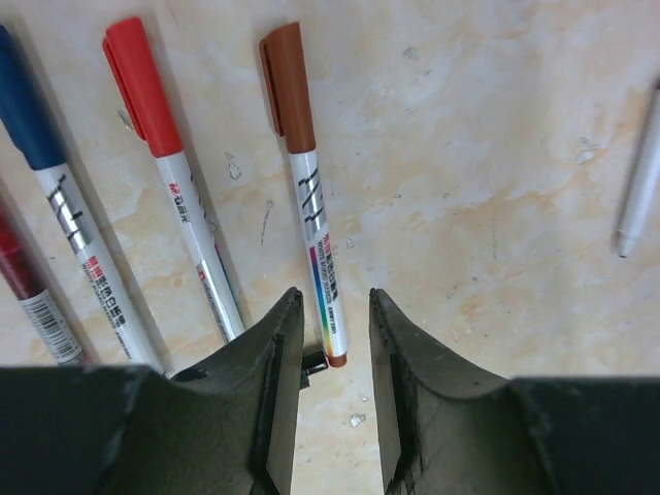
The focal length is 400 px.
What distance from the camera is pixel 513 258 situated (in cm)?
19.4

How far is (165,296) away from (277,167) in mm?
71

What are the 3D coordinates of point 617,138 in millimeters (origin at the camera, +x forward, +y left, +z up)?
(180, -128, 50)

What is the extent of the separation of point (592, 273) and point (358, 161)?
0.464 ft

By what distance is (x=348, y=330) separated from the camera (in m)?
0.191

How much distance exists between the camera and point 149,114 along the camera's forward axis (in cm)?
13.1

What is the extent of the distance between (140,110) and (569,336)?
0.234 metres

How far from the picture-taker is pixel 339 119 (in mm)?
153

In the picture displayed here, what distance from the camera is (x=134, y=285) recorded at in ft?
0.530

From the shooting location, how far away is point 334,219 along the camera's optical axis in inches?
6.63

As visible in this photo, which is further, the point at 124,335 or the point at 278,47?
the point at 124,335

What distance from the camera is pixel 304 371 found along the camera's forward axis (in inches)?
7.12

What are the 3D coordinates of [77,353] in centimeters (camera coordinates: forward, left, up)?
(16.1, 10.4, -4.2)

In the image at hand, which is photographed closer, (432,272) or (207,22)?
(207,22)

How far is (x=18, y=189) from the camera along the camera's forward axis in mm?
140

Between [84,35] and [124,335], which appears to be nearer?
[84,35]

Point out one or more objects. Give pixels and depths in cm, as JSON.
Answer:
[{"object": "dark red pen", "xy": [26, 284], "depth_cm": 14.5}, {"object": "red-capped white plastic pen", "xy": [170, 180], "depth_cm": 14.0}, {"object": "blue-capped white plastic pen", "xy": [57, 206], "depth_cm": 13.6}, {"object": "pale marbled desk", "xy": [495, 155], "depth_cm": 17.2}, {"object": "brown-capped white plastic pen", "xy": [309, 196], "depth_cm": 15.2}]

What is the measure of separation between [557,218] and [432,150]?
75mm
